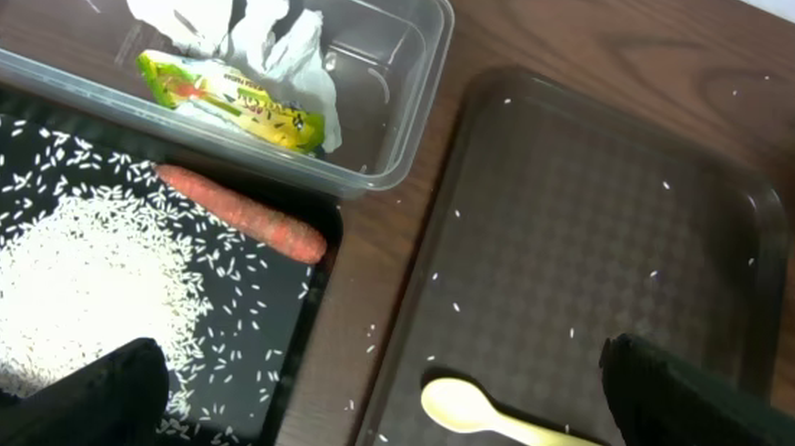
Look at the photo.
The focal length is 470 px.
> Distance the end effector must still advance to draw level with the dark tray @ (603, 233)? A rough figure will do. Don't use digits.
twenty-six centimetres
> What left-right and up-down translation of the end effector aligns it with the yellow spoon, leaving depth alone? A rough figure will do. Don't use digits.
six centimetres right; twenty-one centimetres down
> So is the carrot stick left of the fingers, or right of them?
left
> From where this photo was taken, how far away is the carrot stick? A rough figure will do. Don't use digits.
thirty-two centimetres
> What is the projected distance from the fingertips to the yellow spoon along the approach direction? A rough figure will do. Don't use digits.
sixteen centimetres
